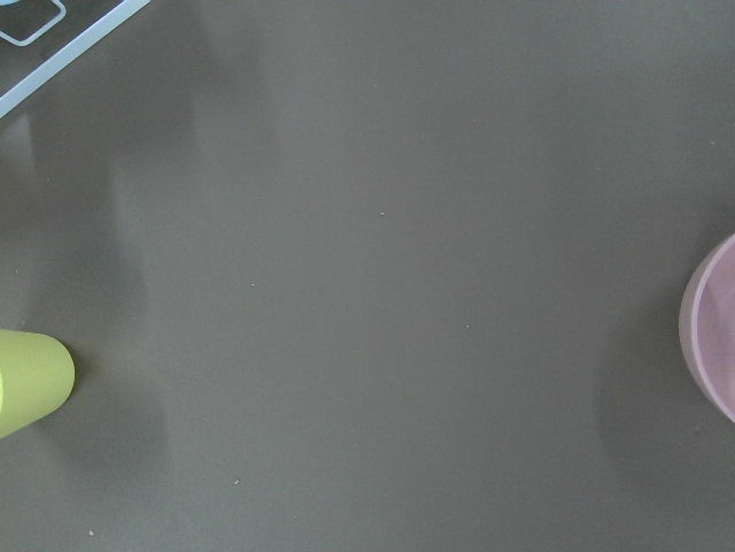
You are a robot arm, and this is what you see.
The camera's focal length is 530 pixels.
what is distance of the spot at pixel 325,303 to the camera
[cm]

About 36.7 centimetres.

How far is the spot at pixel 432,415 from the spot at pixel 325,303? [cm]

I'd say 10.5 centimetres.

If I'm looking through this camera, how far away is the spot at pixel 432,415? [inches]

Around 14.1 inches.

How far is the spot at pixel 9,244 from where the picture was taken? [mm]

386 millimetres.

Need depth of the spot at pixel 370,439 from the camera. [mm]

361 millimetres from the camera.

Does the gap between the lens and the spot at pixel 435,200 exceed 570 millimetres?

nope

